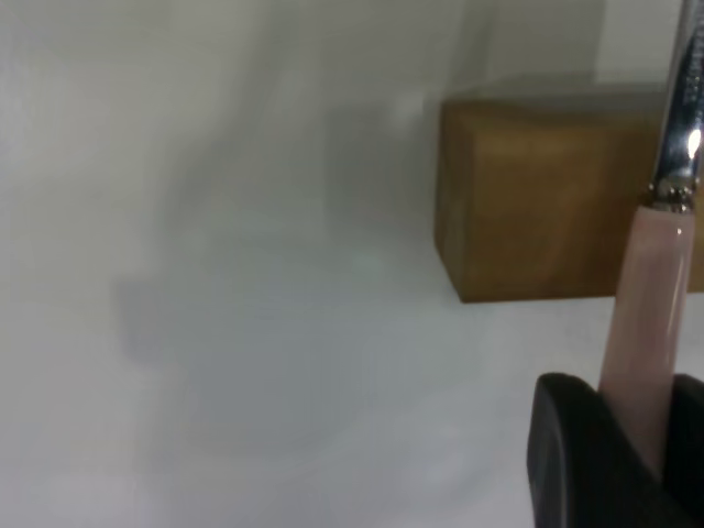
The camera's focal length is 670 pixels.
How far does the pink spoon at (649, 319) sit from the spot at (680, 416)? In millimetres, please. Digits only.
19

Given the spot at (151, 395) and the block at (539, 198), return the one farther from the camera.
spot at (151, 395)

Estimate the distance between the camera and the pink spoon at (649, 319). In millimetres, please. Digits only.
109

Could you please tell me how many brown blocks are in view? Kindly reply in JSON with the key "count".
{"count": 1}

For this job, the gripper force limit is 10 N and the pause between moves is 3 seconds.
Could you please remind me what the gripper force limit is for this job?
The gripper force limit for this job is 10 N.

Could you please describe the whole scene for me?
A black gripper at the lower right holds an object with a glossy pink handle and a shiny metal part. Behind it, a brown, wood-like block rests on a pale, plain surface. Soft grey shadows fall across the surface.

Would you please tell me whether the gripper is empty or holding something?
The gripper is holding something.

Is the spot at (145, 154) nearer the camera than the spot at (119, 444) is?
yep

